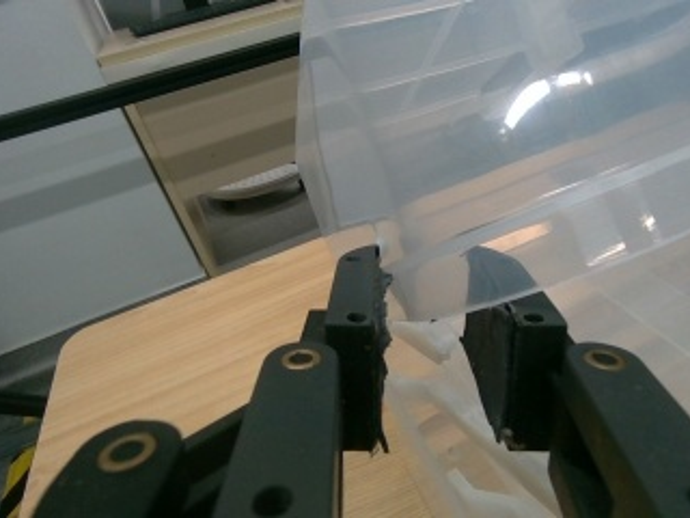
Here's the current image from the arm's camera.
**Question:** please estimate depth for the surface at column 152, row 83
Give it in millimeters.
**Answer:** 948

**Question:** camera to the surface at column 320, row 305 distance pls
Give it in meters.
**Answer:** 0.424

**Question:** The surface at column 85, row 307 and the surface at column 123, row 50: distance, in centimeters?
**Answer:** 73.7

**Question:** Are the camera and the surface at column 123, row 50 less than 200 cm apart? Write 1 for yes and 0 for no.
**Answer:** 1

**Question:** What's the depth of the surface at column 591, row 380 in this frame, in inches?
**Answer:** 2.5

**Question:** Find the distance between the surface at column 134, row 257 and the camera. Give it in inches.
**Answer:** 55.7

